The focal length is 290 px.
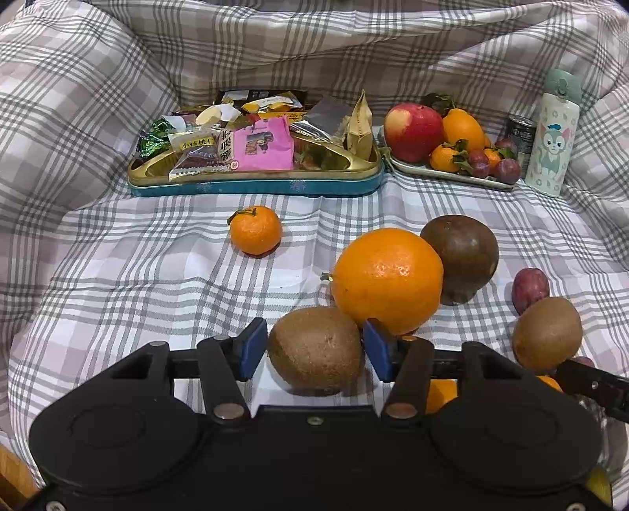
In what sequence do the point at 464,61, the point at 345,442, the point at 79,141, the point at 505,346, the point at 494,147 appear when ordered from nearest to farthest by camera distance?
the point at 345,442 < the point at 505,346 < the point at 79,141 < the point at 464,61 < the point at 494,147

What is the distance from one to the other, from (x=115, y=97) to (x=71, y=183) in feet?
0.46

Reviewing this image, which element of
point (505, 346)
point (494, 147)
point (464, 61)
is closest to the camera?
point (505, 346)

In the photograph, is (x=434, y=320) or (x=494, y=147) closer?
(x=434, y=320)

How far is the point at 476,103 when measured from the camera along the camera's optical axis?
1.188ft

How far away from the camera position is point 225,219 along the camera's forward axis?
27.4cm

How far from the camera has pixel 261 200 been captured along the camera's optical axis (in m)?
0.29

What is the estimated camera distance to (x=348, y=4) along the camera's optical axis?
11.61 inches

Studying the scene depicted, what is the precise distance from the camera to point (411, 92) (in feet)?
1.21

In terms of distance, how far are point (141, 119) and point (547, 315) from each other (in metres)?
0.51

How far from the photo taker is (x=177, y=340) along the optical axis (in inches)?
7.28

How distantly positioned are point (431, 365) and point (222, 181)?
0.872 feet

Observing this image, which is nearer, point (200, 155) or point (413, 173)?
point (200, 155)

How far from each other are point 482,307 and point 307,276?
14.6 cm

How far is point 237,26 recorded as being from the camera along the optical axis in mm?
275

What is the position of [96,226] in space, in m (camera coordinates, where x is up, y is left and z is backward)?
(0.034, 0.252, -0.265)

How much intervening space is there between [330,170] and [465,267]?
6.35 inches

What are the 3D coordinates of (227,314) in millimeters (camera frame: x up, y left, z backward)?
(-42, 64, -201)

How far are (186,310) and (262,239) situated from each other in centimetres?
8.2

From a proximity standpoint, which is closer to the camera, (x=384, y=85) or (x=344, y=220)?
(x=344, y=220)

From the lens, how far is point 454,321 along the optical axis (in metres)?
0.20

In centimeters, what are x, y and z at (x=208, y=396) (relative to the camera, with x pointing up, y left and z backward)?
(-3.6, 2.7, -6.5)

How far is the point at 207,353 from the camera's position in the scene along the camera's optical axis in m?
0.09
